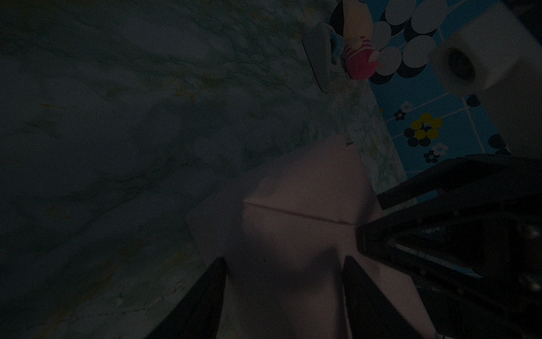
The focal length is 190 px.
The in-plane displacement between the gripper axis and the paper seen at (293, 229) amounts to 5 millimeters right and 27 millimeters up.
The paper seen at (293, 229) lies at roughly 79 millimeters from the camera.
